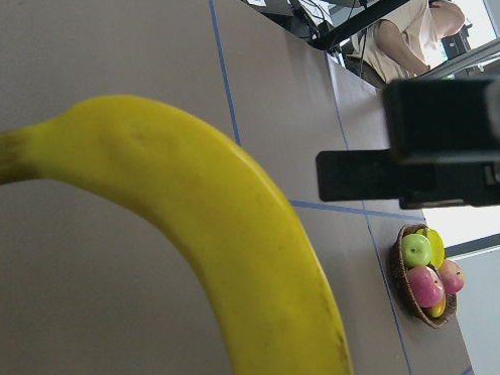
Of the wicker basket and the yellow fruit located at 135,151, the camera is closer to the yellow fruit.
